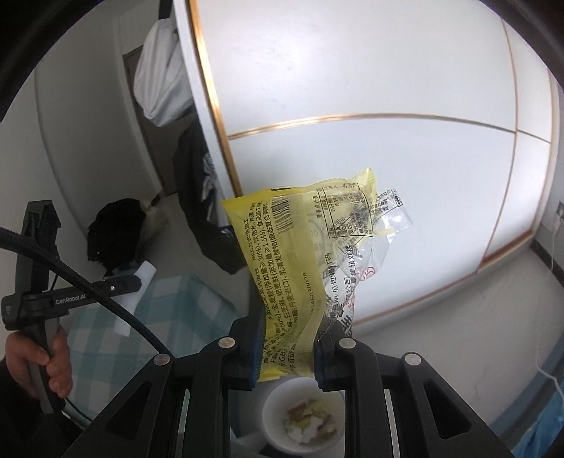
The range offset of point x=313, y=147 beyond point x=378, y=381 is 0.244 metres.
The white trash bin at x=303, y=419 is at a depth of 0.449 metres.
The yellow food wrapper at x=300, y=247 has a depth from the camera of 0.096 metres.
From the viewpoint of this photo, point x=301, y=202 is 0.101 metres away.
Judging by eye, point x=353, y=222 is 0.098 metres from the camera.
Point x=209, y=363 lies at roughly 0.064 metres from the camera.
Between point x=130, y=97 and point x=423, y=203, the one lying at greater depth is point x=130, y=97.
The straight-line distance between the white trash bin at x=303, y=419 and the yellow food wrapper at x=300, y=247 is 0.593 metres.
